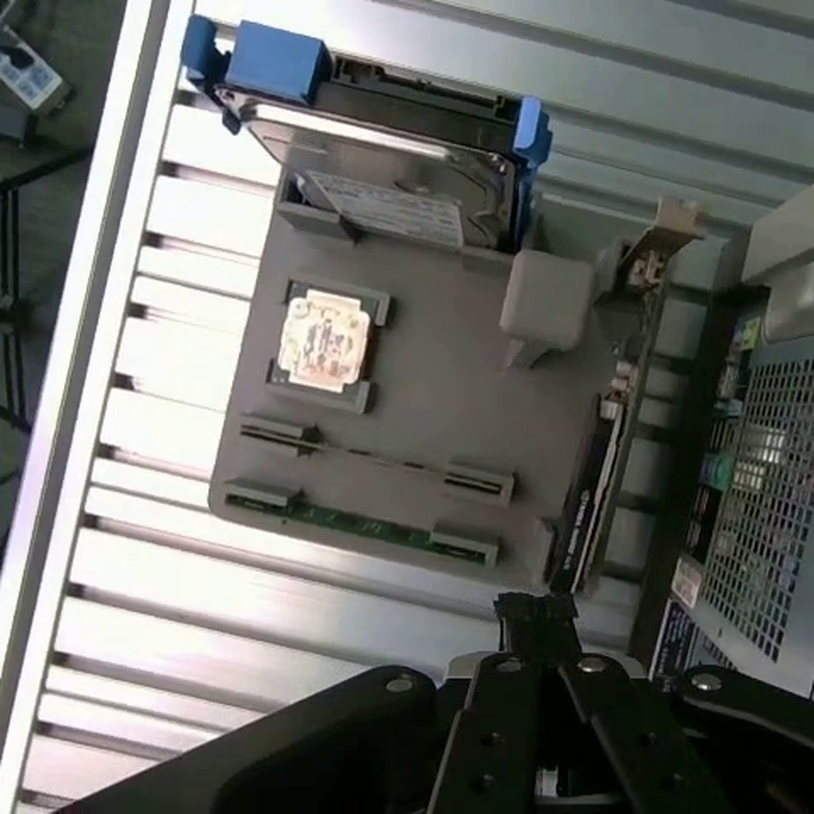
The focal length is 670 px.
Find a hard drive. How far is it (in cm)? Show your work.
Position in the image: (426, 161)
Endpoints: (215, 101), (529, 187)
Size in pixels = sqrt((529 - 215)**2 + (187 - 101)**2) = 326 px
Physical size ~ 11.2 cm
Depth = focal length * physical size / size in pixels = 670 * 11.2 / 326 = 23.0 cm
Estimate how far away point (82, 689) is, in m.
0.37
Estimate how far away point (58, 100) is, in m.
1.15
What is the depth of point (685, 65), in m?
0.37
